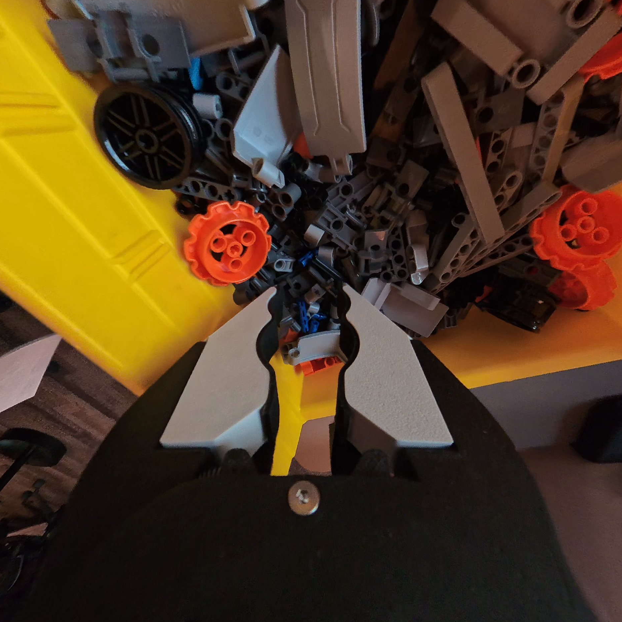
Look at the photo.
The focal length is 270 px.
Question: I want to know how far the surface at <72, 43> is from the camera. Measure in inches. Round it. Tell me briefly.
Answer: The distance between the lens and the surface at <72, 43> is 3 inches.

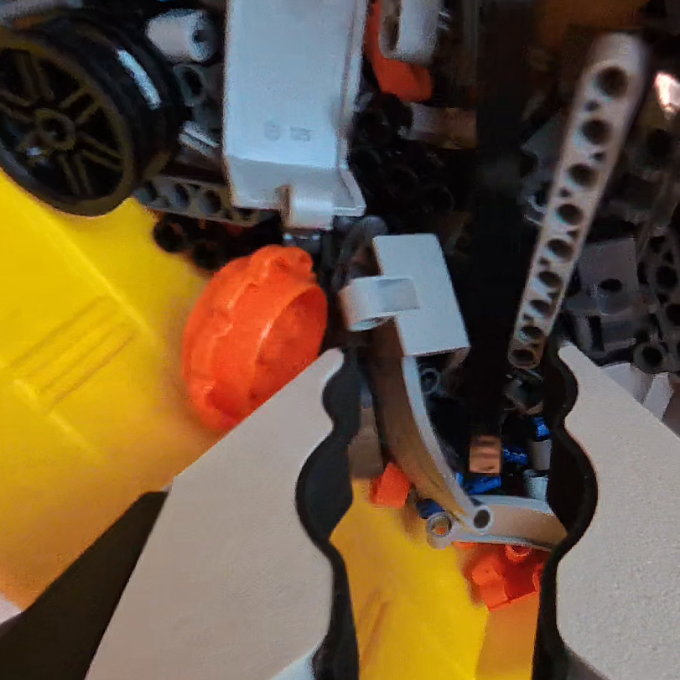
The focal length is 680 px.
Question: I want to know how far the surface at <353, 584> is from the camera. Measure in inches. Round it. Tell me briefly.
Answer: The distance between the lens and the surface at <353, 584> is 6 inches.

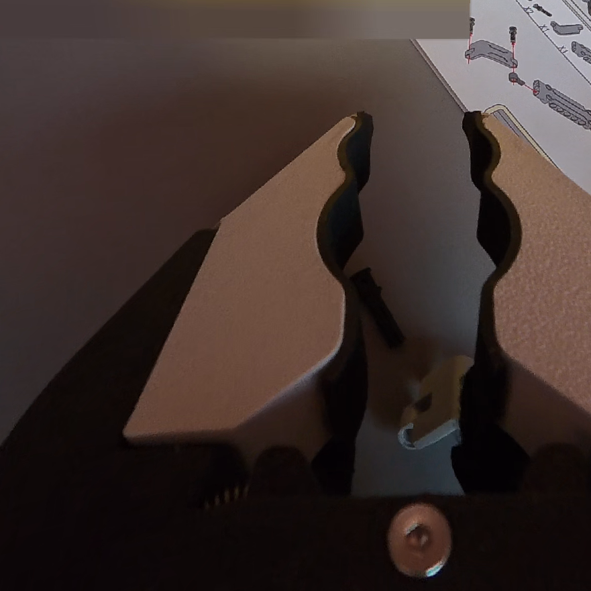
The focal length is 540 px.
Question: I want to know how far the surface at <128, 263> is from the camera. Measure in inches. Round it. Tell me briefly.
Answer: The distance between the lens and the surface at <128, 263> is 7 inches.

